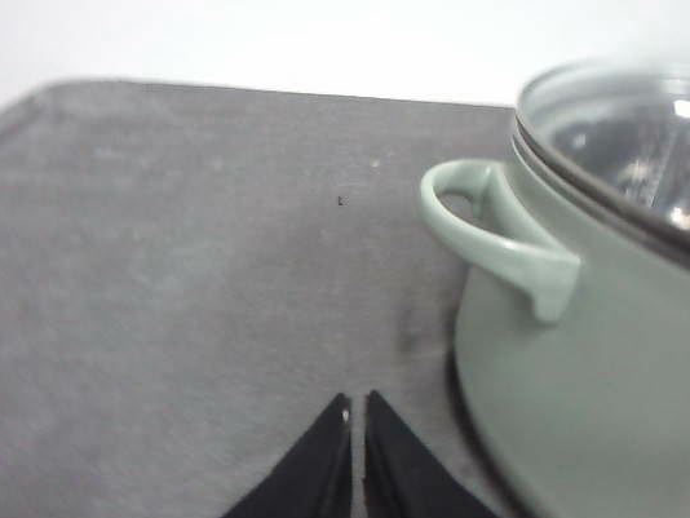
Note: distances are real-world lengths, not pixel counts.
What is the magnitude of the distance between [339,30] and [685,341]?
1.984ft

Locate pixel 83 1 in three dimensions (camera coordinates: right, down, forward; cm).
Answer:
(-28.8, -28.3, 66.5)

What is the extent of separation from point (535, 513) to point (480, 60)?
579 mm

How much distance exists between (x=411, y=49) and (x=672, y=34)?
299 millimetres

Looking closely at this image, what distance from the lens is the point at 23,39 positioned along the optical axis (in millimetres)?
684

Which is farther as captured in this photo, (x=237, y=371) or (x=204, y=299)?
(x=204, y=299)

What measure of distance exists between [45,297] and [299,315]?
0.478 feet

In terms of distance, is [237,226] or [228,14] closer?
[237,226]

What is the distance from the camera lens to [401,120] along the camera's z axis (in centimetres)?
66.1

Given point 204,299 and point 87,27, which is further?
point 87,27

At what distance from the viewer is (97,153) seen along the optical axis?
526 mm

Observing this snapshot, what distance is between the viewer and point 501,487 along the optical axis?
25.1 cm

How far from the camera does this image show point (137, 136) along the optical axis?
22.38 inches

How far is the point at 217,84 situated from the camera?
27.93 inches

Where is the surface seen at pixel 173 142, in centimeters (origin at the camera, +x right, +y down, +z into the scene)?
(-16.0, -10.9, 56.0)

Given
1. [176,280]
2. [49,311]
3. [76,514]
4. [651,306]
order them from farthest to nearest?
1. [176,280]
2. [49,311]
3. [76,514]
4. [651,306]

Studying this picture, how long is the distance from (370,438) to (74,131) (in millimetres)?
553

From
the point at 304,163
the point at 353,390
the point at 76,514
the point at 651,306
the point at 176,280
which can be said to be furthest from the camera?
the point at 304,163

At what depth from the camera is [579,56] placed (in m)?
0.686

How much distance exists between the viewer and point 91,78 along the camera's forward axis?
0.707 m

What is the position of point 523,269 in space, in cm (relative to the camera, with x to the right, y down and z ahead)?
(5.5, 0.3, 17.8)

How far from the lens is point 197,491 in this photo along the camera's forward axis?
243mm

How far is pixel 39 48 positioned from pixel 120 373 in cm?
54.6
